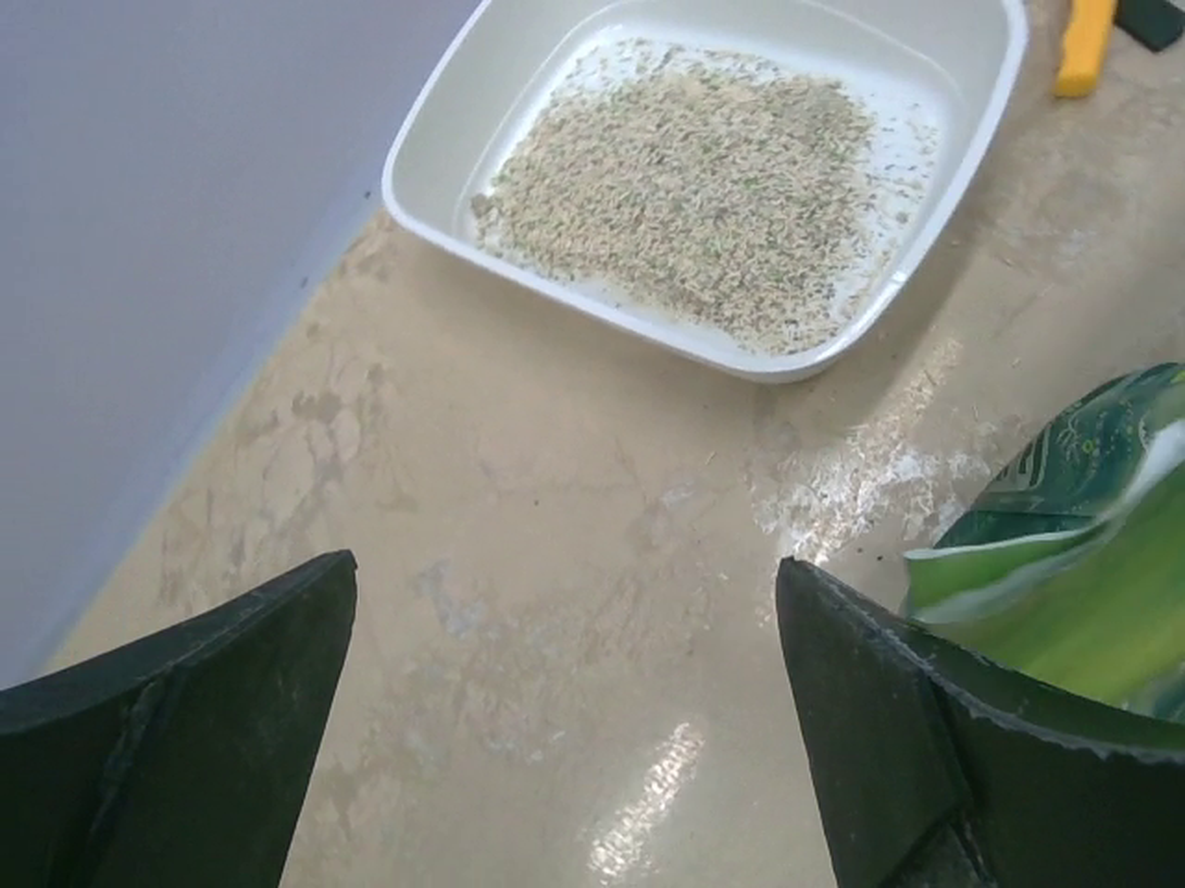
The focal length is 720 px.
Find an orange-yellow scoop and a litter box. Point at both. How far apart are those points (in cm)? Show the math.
Orange-yellow scoop: at (1087, 37), depth ≈ 42.4 cm
Litter box: at (932, 65), depth ≈ 45.2 cm
Difference across the image ≈ 7.9 cm
Depth difference = 45.2 - 42.4 = 2.8 cm
Distance = sqrt(difference across the image^2 + depth difference^2) = sqrt(7.9^2 + 2.8^2) = 8.4 cm
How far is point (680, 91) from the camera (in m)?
0.53
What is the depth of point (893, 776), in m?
0.09
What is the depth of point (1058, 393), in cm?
39.3
